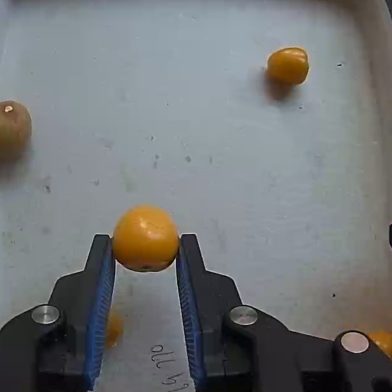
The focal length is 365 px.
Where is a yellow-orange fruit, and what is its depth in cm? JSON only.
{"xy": [146, 237], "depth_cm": 11.1}
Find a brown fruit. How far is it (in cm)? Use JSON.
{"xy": [4, 130], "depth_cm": 15.2}
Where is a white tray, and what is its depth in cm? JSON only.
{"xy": [259, 162], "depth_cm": 16.8}
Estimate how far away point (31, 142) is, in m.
0.173
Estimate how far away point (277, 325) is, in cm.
7.5
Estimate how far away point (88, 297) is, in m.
0.088
